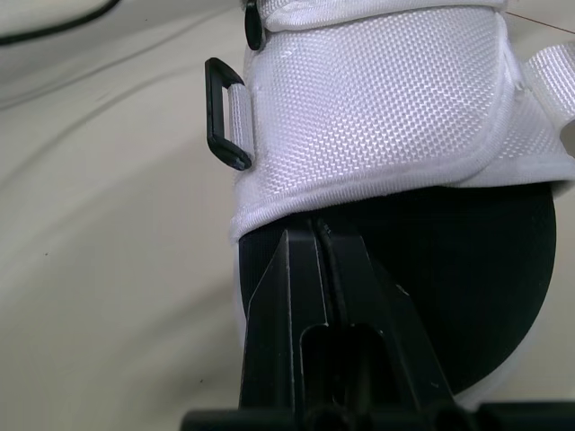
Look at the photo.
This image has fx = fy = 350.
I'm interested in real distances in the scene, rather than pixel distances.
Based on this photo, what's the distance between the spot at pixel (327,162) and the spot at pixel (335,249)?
About 1.0 in.

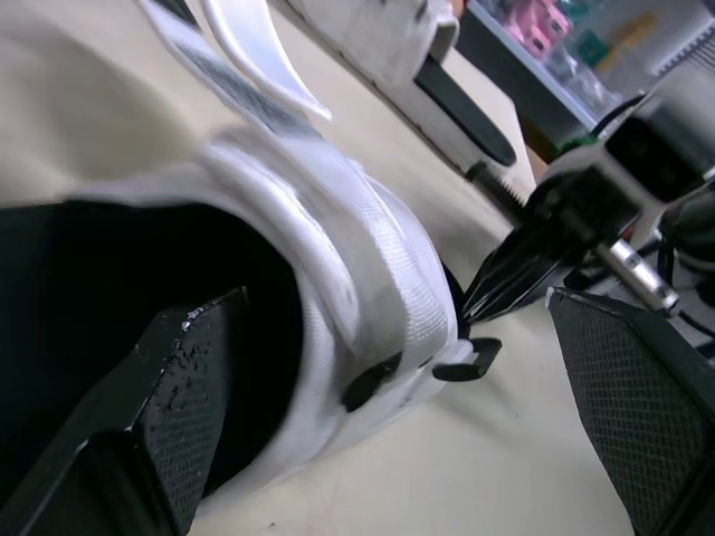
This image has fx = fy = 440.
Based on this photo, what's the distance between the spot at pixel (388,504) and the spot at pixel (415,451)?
About 0.9 in.

